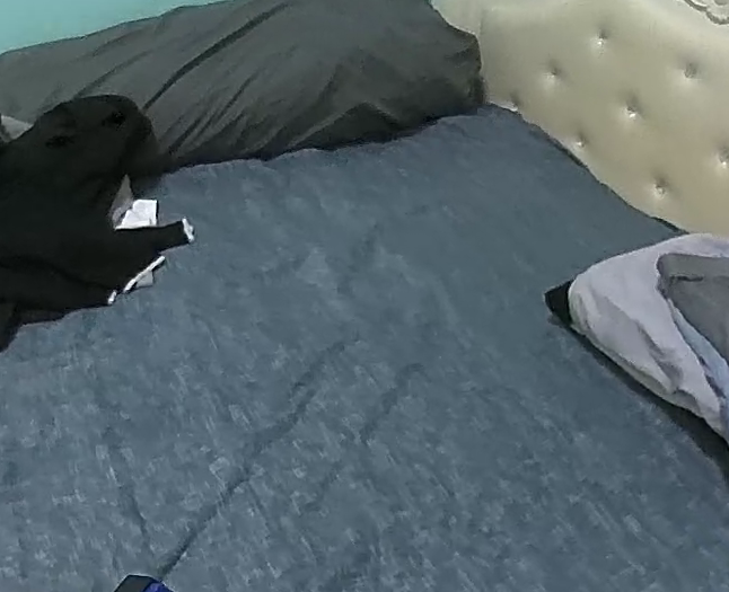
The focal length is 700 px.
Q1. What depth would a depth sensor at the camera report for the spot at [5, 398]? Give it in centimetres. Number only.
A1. 65.5

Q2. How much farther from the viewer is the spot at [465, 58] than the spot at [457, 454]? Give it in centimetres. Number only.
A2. 59.5

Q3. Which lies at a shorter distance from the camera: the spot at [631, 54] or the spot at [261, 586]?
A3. spot at [261, 586]

